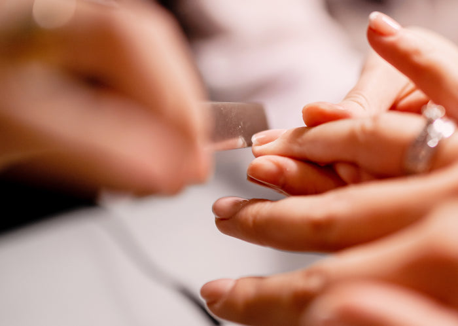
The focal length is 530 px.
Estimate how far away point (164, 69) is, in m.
0.131
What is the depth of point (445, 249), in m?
0.130
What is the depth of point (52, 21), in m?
0.121
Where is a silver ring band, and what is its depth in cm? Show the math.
Location: (428, 139)
Endpoints: (411, 173), (443, 107)
Span in pixels = sqrt((443 - 411)**2 + (173 - 107)**2) = 73 px
True span ~ 2.1 cm
Depth = focal length * true span / span in pixels = 530 * 2.1 / 73 = 15.2 cm
